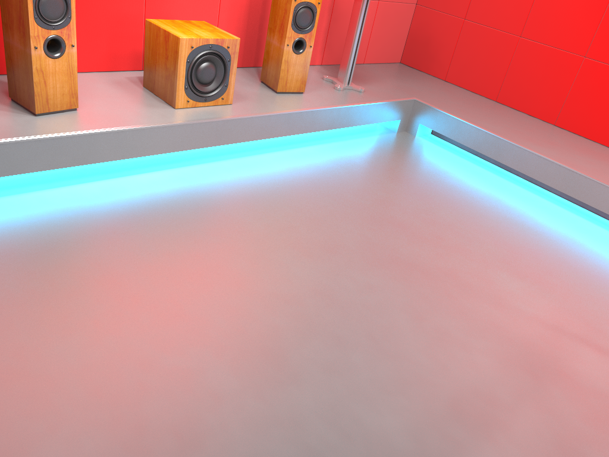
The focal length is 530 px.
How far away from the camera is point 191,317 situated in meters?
1.79

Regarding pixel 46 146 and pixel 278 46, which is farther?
pixel 278 46

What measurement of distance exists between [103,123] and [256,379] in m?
1.45

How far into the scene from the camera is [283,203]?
8.54 feet

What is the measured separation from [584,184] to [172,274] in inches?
95.7

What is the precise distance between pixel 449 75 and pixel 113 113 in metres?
2.96

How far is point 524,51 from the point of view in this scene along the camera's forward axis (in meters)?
3.94

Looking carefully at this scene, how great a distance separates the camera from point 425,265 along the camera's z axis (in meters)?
2.36

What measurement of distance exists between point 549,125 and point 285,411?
128 inches

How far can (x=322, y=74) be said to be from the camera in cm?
390

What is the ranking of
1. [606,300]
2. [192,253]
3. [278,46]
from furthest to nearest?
[278,46]
[606,300]
[192,253]

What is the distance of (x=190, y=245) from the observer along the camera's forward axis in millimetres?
2142

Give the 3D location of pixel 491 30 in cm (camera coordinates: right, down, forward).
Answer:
(145, -153, 409)

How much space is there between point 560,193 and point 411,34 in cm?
204

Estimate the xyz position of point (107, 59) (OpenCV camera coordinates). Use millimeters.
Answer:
(-1114, -953, 2981)

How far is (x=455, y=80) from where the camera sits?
440 cm

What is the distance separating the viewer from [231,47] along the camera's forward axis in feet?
9.04

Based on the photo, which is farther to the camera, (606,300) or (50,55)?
(606,300)

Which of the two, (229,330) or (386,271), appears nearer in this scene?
(229,330)

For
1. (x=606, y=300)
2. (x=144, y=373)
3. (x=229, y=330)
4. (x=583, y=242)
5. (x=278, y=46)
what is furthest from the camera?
(x=278, y=46)

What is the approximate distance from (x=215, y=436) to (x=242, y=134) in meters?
1.81

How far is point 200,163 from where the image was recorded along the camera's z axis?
2808mm

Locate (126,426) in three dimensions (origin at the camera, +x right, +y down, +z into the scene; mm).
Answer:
(-467, 521, 1384)
